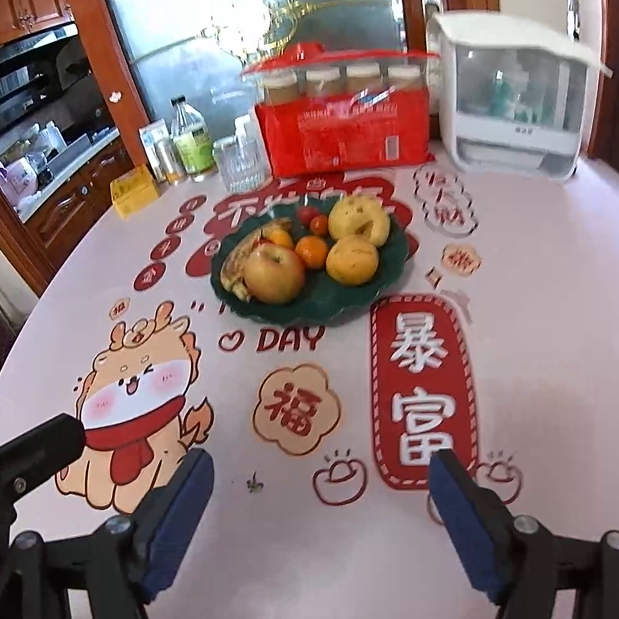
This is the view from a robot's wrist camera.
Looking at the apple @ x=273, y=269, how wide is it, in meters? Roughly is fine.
0.06 m.
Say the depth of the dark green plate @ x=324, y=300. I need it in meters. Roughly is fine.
0.38 m.
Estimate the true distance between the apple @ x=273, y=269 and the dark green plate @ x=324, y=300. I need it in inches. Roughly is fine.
3 in.
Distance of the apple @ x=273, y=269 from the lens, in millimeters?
343 mm.
